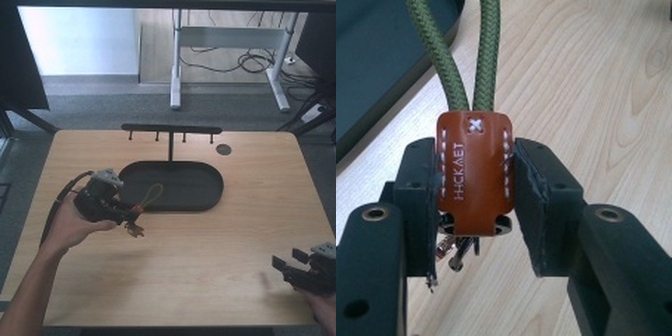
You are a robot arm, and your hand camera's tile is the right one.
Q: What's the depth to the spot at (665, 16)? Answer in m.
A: Approx. 0.409 meters.
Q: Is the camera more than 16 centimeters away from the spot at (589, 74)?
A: Yes.
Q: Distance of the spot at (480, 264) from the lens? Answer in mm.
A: Approx. 234 millimeters.
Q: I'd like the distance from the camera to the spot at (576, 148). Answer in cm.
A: Approx. 29.8 centimeters.
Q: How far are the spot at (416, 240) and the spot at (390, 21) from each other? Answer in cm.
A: Approx. 27.8 centimeters.
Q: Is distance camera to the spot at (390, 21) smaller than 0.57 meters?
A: Yes.
